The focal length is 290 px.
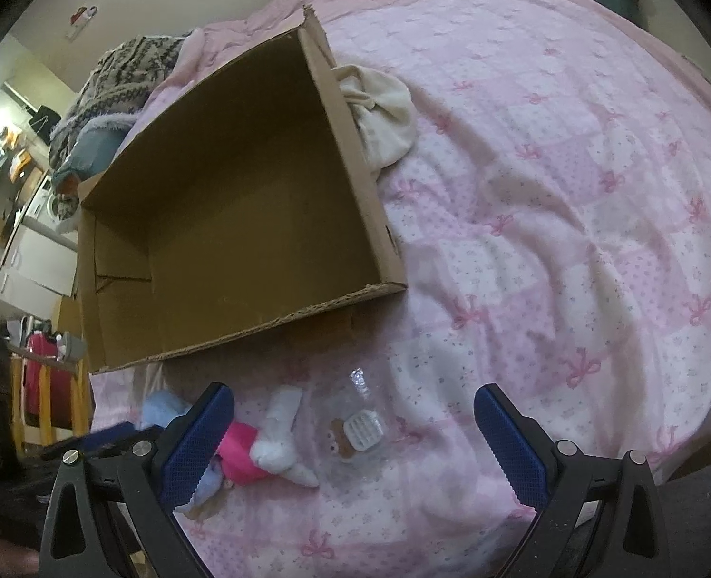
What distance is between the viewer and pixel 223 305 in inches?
9.13

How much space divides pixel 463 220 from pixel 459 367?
100mm

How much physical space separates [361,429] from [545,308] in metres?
0.13

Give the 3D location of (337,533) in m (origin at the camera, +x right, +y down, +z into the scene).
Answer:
(-0.011, 0.154, 0.137)

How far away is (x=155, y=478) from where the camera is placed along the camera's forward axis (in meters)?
0.05

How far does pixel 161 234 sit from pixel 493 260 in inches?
12.56

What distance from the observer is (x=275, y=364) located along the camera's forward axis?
0.20 meters

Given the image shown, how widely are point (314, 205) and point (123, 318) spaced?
0.21 meters

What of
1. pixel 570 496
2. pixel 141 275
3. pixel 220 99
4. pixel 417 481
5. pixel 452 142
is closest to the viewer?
pixel 570 496

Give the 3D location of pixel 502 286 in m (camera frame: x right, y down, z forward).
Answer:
(0.089, -0.002, 0.162)

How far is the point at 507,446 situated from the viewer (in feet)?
0.24

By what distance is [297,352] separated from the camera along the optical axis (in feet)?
0.65

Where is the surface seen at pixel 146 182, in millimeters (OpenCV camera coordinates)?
(-211, -111, 228)

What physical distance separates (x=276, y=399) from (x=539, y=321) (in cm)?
17.8

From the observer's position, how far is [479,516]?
0.12 m

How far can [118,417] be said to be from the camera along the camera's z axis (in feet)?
0.79

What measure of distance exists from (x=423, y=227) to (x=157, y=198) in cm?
27.6

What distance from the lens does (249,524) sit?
15.9 cm

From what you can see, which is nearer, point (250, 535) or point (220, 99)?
point (250, 535)

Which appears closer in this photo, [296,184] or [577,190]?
[577,190]

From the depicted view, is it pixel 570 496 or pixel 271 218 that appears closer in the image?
pixel 570 496

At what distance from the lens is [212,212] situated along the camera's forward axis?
0.25 meters

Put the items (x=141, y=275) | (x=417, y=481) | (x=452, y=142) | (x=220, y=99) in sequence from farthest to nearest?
(x=141, y=275) > (x=452, y=142) > (x=220, y=99) > (x=417, y=481)
